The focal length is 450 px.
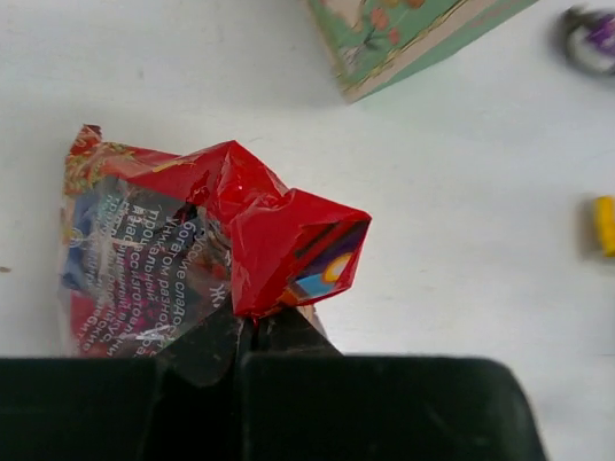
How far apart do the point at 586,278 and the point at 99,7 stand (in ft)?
1.542

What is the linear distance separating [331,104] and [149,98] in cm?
13.4

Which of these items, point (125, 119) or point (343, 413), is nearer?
point (343, 413)

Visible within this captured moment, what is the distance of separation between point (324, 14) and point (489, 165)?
0.633 feet

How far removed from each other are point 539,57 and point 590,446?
36.5 centimetres

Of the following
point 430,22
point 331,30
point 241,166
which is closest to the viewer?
point 241,166

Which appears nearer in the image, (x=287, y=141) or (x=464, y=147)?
(x=287, y=141)

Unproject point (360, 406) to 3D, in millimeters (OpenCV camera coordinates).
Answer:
(4, 12, 32)

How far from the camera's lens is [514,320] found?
0.405 m

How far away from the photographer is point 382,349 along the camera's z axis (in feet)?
1.171

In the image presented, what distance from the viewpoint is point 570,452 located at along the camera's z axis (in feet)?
1.382

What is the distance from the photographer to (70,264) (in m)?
0.198

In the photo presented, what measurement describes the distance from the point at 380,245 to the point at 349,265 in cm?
25.7

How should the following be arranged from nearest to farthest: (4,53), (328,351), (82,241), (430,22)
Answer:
(328,351)
(82,241)
(430,22)
(4,53)

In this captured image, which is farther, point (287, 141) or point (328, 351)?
point (287, 141)

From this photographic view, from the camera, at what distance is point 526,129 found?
41.7cm

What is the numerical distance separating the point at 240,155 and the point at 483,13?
5.97 inches

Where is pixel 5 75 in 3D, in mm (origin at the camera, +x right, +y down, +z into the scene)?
(-189, -97, 269)

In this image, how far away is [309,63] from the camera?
1.129 feet

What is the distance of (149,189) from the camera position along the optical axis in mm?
164

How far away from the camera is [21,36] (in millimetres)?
274

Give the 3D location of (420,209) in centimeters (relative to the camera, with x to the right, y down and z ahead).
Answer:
(9.2, -1.7, 37.4)

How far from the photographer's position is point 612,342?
445 mm
